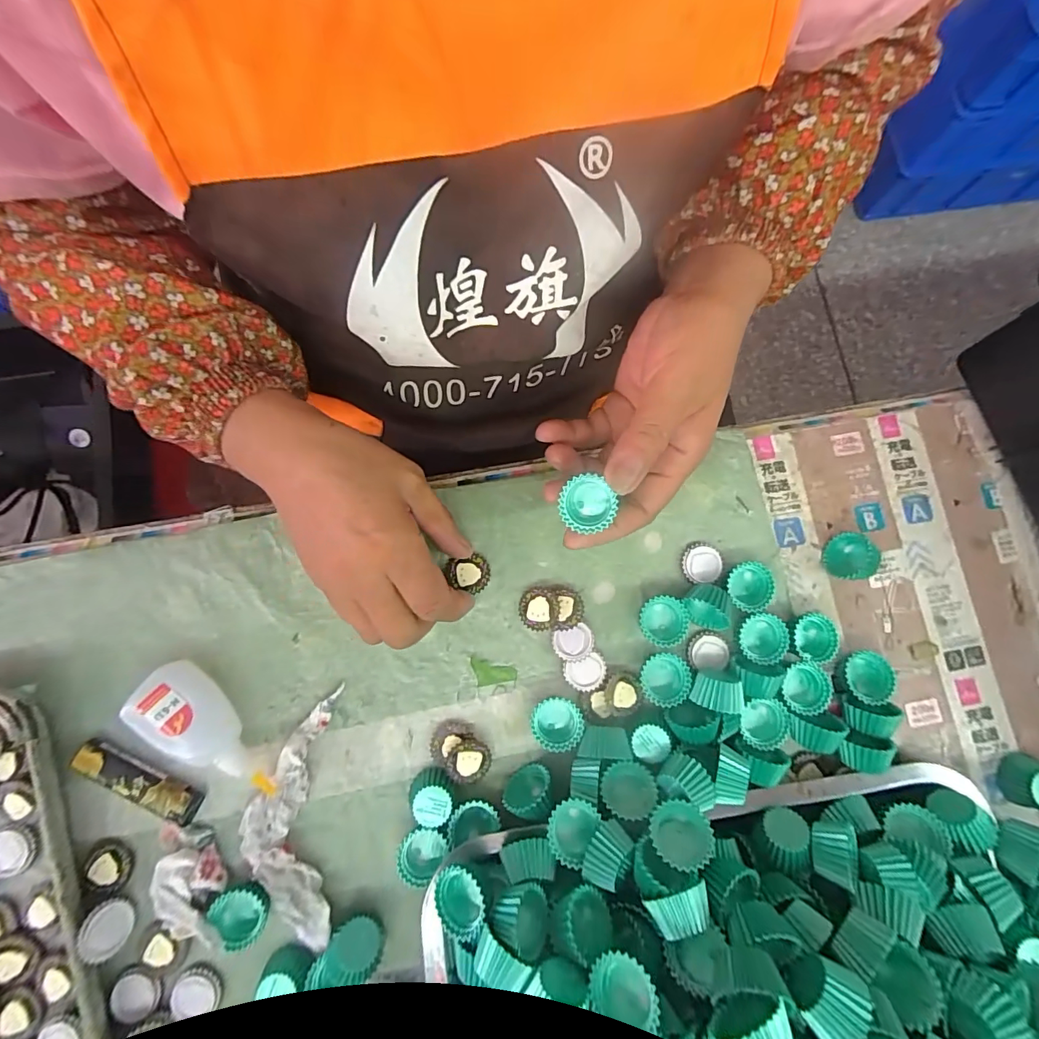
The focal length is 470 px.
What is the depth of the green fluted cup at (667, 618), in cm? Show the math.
Edge pixels: (664, 595), (664, 648)
Real span ≈ 3.5 cm
Span in the image = 648 - 595 = 53 px
Depth = focal length * real span / span in the image = 470 * 3.5 / 53 = 31.0 cm
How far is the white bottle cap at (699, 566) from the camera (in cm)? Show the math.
Edge pixels: (680, 563), (723, 563)
Real span ≈ 2.9 cm
Span in the image = 723 - 680 = 43 px
Depth = focal length * real span / span in the image = 470 * 2.9 / 43 = 31.7 cm
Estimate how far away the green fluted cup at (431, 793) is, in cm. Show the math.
Edge pixels: (431, 765), (431, 829)
Real span ≈ 3.9 cm
Span in the image = 829 - 765 = 64 px
Depth = focal length * real span / span in the image = 470 * 3.9 / 64 = 28.6 cm
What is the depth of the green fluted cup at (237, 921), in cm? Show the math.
Edge pixels: (212, 928), (268, 896)
Real span ≈ 3.8 cm
Span in the image = sqrt((268 - 212)^2 + (928 - 896)^2) = 64 px
Depth = focal length * real span / span in the image = 470 * 3.8 / 64 = 27.9 cm
